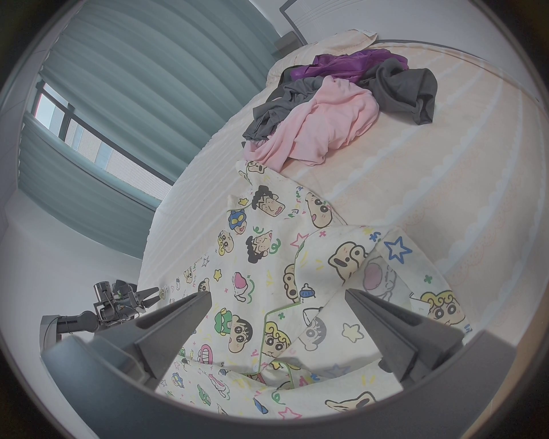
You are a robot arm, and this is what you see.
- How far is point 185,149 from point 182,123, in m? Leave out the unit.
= 0.257
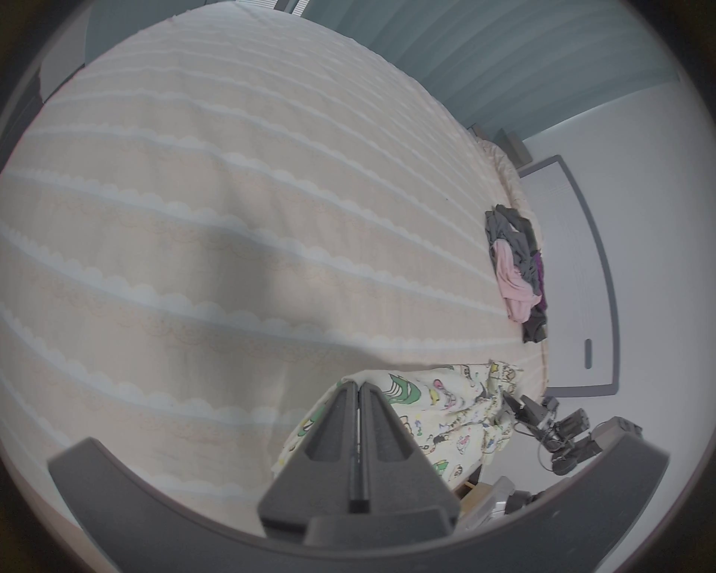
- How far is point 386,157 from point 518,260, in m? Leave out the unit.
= 0.509
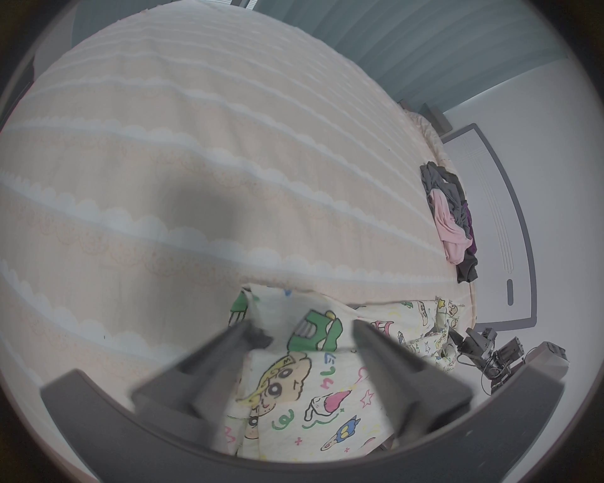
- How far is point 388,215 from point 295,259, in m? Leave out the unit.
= 0.191
